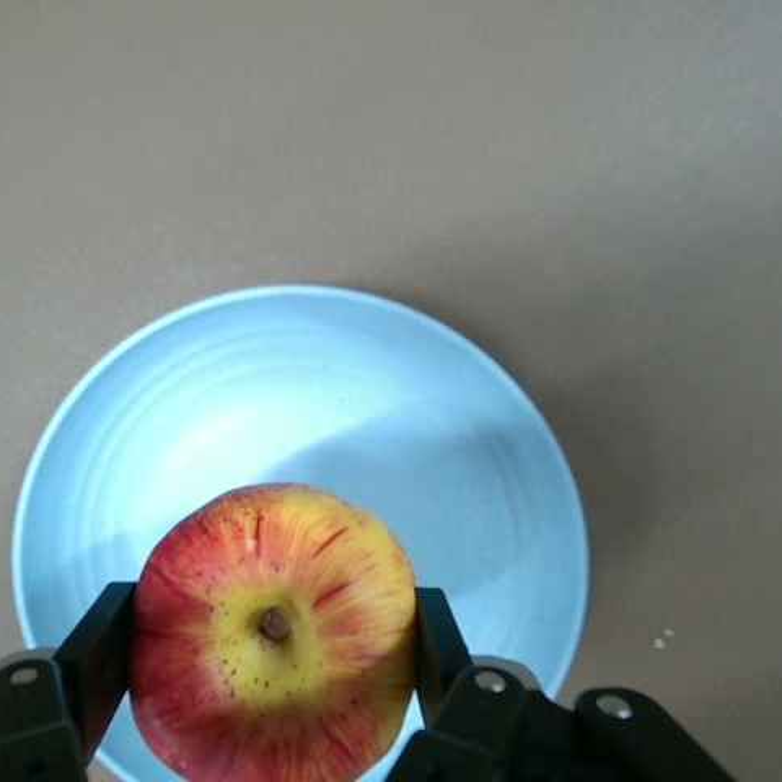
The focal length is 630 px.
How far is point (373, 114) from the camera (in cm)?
23.0
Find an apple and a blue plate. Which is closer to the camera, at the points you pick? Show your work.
Apple: pixel (271, 668), depth ~ 12.7 cm
Blue plate: pixel (336, 390), depth ~ 23.4 cm
Compare the depths: 12.7 < 23.4
Closer: apple
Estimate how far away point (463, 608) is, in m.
0.24
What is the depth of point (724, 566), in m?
0.24
